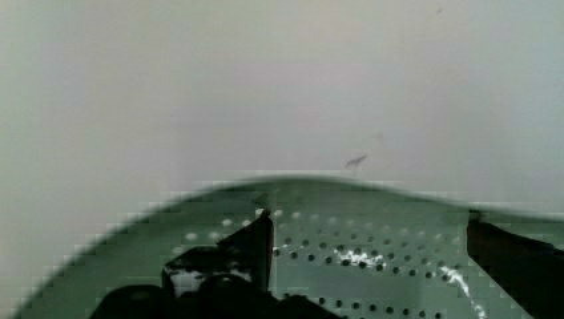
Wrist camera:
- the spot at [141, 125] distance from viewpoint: 19.0 cm.
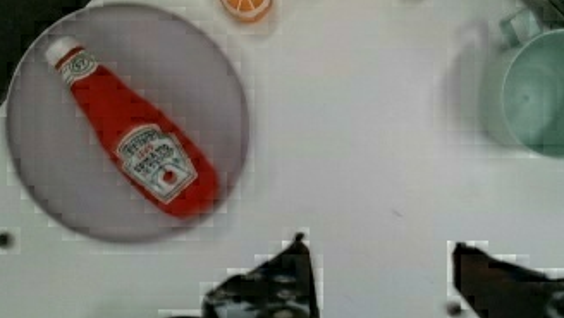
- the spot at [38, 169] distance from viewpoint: 49.7 cm.
